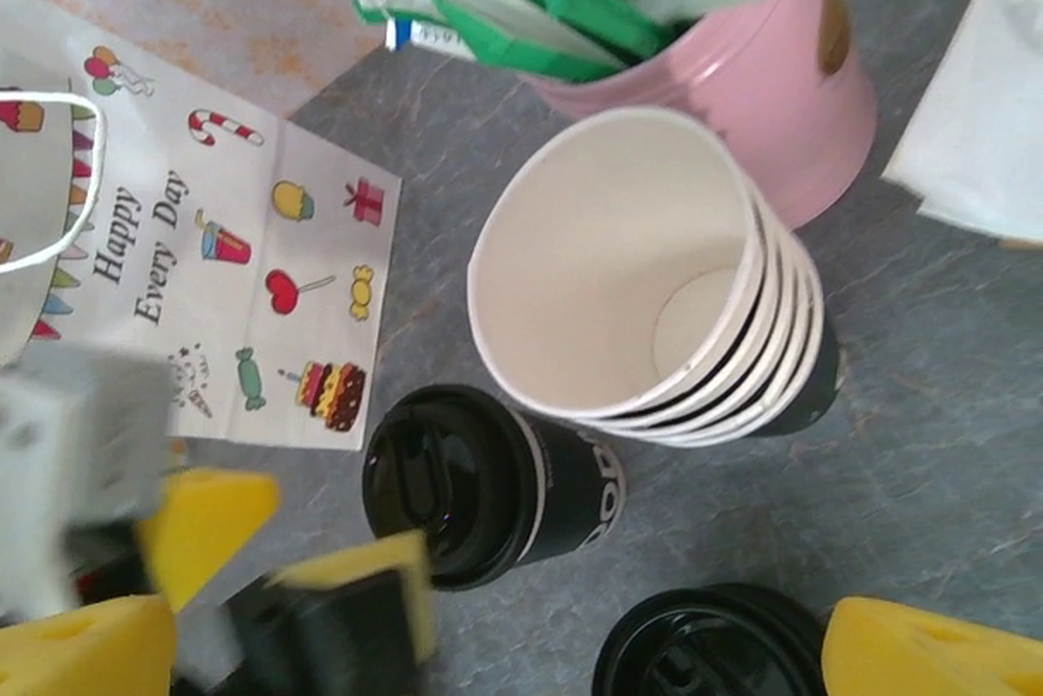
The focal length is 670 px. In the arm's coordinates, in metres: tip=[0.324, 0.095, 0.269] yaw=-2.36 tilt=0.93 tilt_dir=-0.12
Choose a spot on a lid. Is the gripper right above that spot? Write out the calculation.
Lid: pixel (442, 476)
Going straight down, the gripper lands at: (879, 562)
Error right in the picture: about -0.132 m
Error up in the picture: about 0.036 m
Picture right, in the arm's axes = (cos(yaw), sin(yaw)) = (cos(-2.36), sin(-2.36)) = (-0.710, -0.704)
Picture up, in the arm's axes = (-sin(yaw), cos(yaw)) = (0.704, -0.710)
Move = error right * picture right + error up * picture up = -0.132 * (-0.710, -0.704) + 0.036 * (0.704, -0.710) = (0.119, 0.067) m
Target = tip + move = (0.324, 0.095) + (0.119, 0.067) = (0.443, 0.162) m
Distance to move = sqrt(0.119^2 + 0.067^2) = 0.137 m
Lined up (within 0.02 m)? 0.137 >= 0.02, so no
